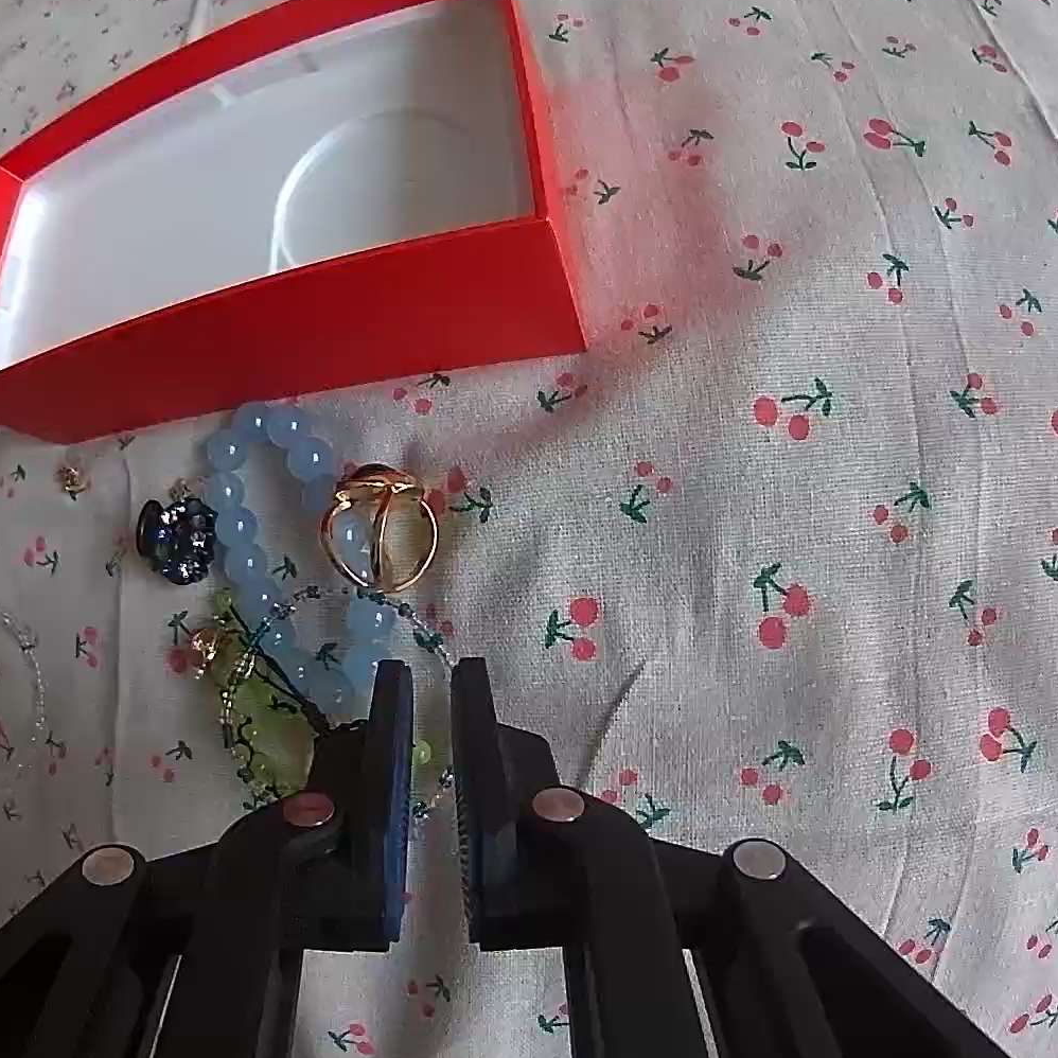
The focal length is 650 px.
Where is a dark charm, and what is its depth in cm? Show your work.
Position in the image: (177, 536)
Edge pixels: (173, 582), (176, 499)
Span in pixels = sqrt((176 - 173)^2 + (582 - 499)^2) = 83 px
Real span ≈ 2.3 cm
Depth = focal length * real span / span in pixels = 650 * 2.3 / 83 = 18.0 cm
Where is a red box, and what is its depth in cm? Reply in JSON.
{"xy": [490, 293], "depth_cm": 12.1}
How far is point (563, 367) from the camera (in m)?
0.149
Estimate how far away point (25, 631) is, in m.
0.200
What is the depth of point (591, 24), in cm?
15.7
